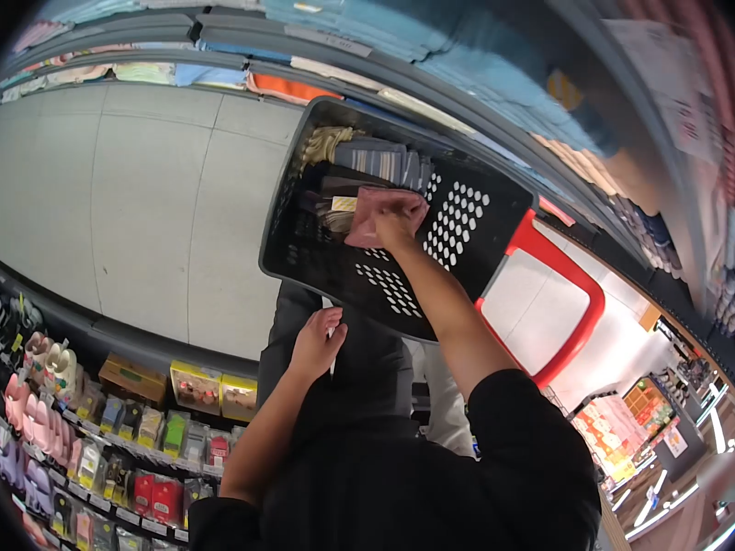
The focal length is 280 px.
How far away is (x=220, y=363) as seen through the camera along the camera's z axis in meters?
1.619

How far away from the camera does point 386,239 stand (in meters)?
0.579

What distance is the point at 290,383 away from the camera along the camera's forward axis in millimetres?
390

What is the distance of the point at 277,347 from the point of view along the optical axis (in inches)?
22.68

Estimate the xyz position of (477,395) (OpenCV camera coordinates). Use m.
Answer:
(0.123, 0.135, 0.282)

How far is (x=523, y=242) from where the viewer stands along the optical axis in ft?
1.543

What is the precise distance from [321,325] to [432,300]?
0.600 ft

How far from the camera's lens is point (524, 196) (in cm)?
47.4

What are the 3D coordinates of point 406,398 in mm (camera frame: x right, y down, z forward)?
(85, 274, 580)

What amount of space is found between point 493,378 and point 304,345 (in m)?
0.285

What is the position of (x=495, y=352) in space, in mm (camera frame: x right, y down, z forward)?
(155, 93, 307)

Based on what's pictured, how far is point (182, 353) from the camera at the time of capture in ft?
4.811

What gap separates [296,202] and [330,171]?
172 mm

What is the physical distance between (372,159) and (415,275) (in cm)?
41.2

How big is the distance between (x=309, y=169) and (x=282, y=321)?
443mm

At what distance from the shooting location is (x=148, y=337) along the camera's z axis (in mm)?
1344

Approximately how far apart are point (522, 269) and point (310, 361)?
4.639 ft

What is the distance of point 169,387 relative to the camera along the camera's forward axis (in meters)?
1.247
